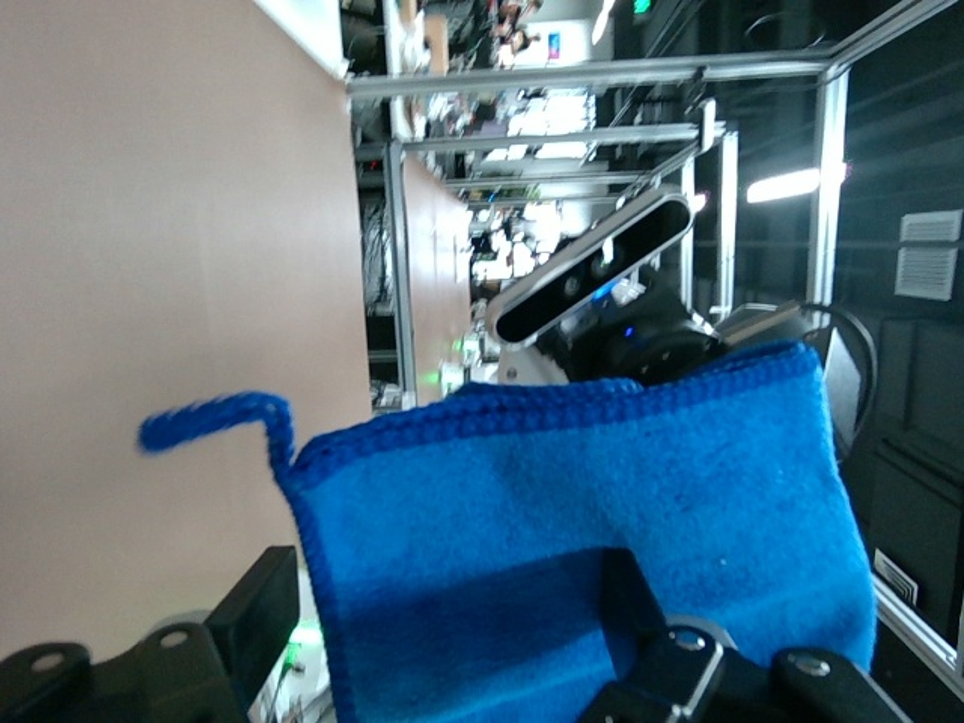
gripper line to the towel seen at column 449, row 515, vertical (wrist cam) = Up by 3 cm.
